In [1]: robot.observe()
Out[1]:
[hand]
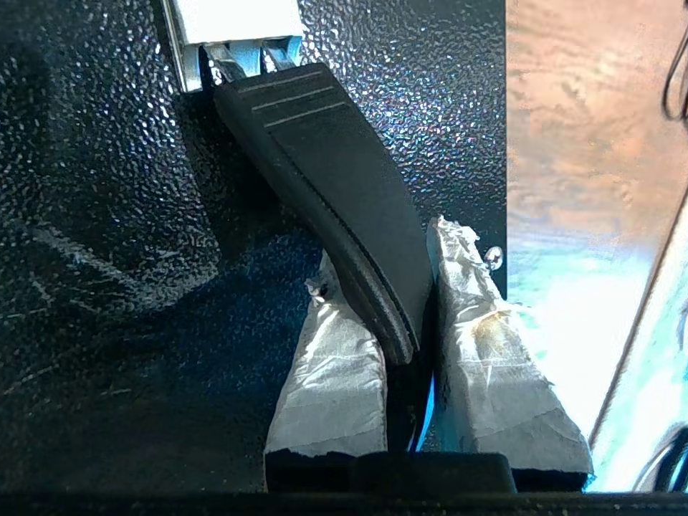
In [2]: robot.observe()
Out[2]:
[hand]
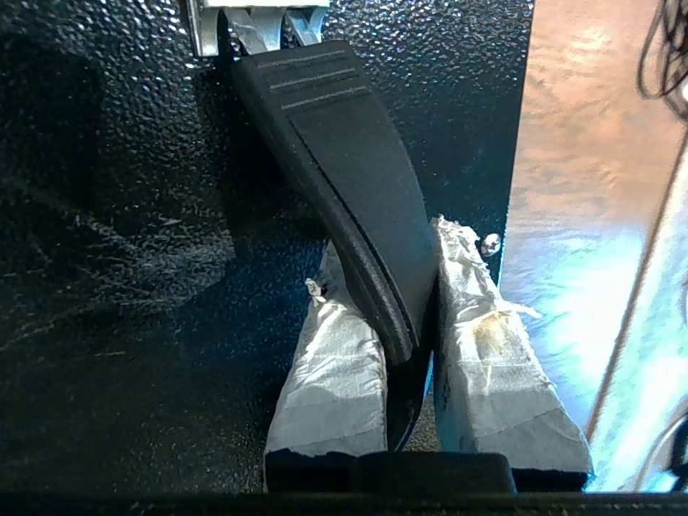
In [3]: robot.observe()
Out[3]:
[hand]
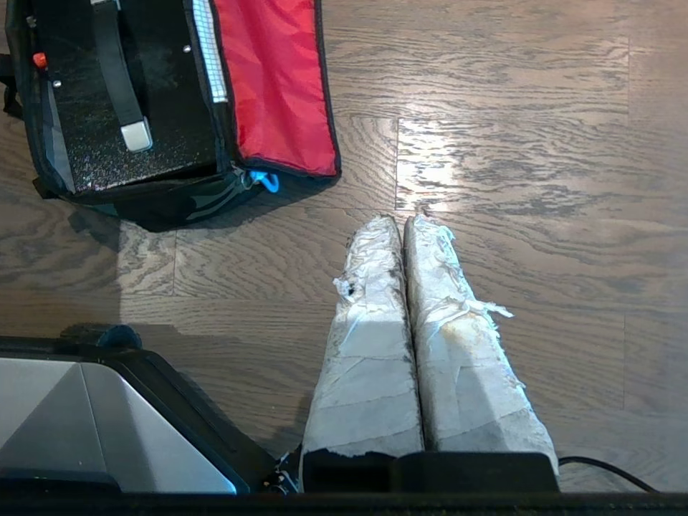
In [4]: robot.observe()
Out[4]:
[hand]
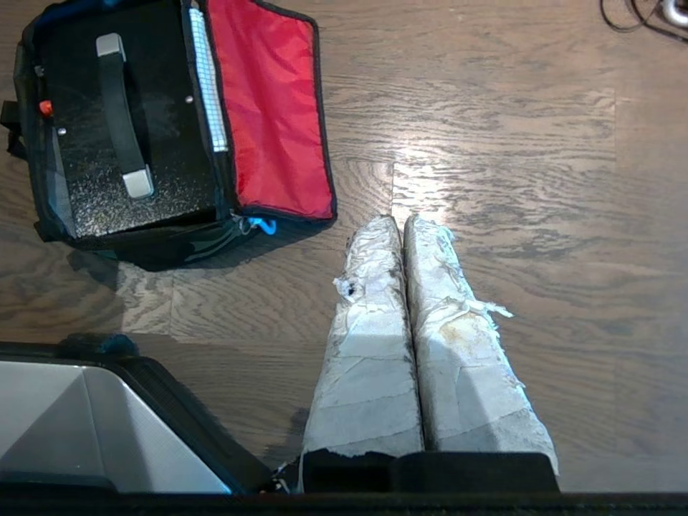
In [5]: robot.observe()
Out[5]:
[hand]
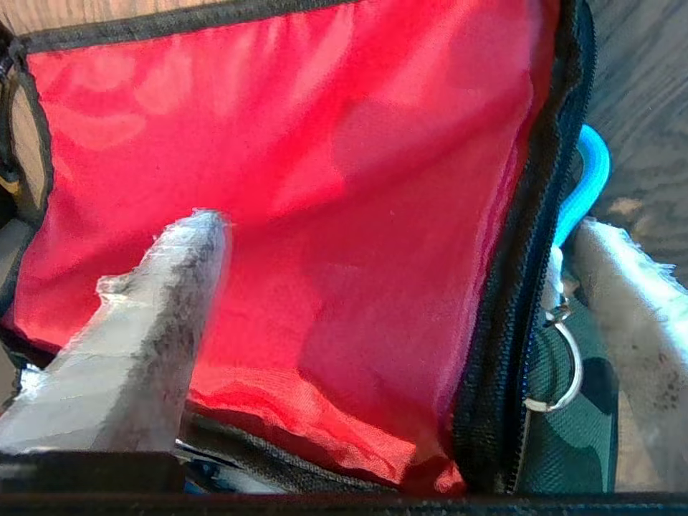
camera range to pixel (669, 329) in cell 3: 57.5 centimeters
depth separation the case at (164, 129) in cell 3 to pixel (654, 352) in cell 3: 9.9 centimeters
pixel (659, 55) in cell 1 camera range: 54.2 centimeters
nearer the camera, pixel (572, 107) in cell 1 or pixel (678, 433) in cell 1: pixel (572, 107) in cell 1
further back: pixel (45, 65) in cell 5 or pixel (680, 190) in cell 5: pixel (45, 65) in cell 5
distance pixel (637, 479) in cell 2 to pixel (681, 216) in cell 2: 62.1 centimeters
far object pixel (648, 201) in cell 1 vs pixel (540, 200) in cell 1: pixel (648, 201) in cell 1
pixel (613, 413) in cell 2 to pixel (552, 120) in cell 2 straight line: 59.8 centimeters
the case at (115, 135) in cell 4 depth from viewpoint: 48.5 centimeters
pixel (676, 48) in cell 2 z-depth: 59.2 centimeters
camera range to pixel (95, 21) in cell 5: 22.9 centimeters
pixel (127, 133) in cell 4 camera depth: 48.4 centimeters
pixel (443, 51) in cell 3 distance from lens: 61.0 centimeters
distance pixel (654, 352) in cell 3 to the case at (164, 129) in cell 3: 63.7 centimeters
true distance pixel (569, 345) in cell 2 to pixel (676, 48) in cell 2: 42.8 centimeters
